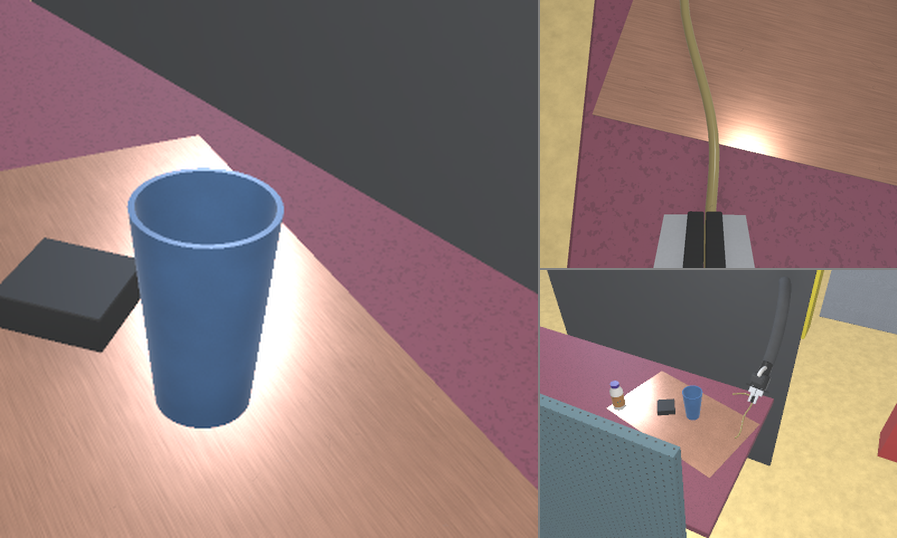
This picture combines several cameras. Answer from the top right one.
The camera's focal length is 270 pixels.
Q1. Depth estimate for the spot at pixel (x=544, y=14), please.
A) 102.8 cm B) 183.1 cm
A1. A

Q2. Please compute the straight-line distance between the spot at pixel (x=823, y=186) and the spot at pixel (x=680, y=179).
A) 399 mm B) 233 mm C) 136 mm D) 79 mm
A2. D

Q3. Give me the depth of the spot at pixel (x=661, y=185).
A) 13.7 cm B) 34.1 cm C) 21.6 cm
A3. A

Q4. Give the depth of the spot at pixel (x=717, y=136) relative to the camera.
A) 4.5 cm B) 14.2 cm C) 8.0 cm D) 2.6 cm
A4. B

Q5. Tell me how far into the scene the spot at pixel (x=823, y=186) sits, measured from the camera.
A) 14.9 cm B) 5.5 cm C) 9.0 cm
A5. A

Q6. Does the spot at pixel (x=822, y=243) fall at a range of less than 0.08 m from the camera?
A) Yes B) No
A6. B

